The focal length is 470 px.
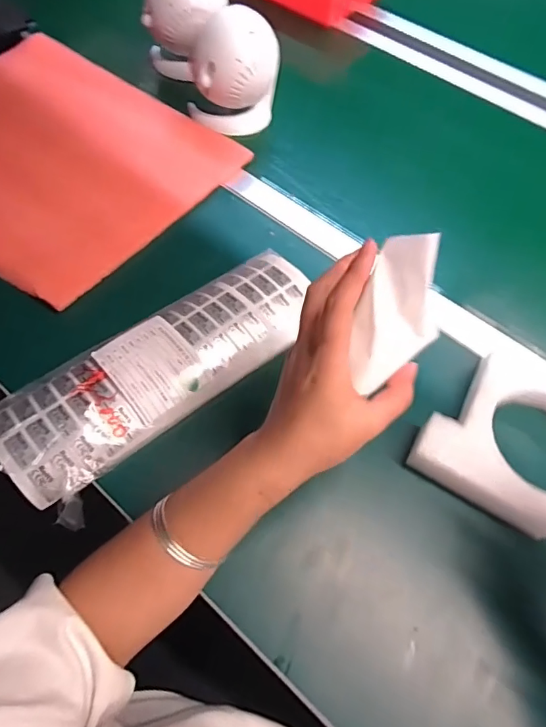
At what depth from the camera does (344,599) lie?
0.390m

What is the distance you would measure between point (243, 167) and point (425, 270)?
38.9 cm

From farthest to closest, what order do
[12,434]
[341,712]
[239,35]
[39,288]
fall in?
[239,35] → [39,288] → [12,434] → [341,712]

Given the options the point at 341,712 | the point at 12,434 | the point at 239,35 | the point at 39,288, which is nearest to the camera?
the point at 341,712

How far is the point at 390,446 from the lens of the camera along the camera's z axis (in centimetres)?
44.5

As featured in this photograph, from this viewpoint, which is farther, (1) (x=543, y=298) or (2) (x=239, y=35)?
(1) (x=543, y=298)

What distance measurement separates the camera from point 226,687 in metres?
0.477

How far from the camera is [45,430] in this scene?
0.396m

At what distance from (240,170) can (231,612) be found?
49.9cm

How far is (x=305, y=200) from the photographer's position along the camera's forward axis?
0.600m

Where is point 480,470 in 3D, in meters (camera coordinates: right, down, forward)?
(0.174, 0.088, 0.408)

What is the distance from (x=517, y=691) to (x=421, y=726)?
0.079 meters

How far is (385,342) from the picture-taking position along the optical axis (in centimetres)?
31.2

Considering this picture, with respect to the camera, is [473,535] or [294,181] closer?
[473,535]

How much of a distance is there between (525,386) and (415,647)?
24.8 cm

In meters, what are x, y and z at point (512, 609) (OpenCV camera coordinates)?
(0.195, 0.198, 0.403)

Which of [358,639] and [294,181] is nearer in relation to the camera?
[358,639]

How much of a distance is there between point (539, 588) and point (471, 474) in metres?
0.109

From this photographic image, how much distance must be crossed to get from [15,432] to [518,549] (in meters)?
0.440

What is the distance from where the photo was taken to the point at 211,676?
1.575 ft

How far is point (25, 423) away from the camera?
397 millimetres

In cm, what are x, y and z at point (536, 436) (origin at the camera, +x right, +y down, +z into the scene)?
(25.7, 6.9, 47.4)

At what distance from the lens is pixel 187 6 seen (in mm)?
622
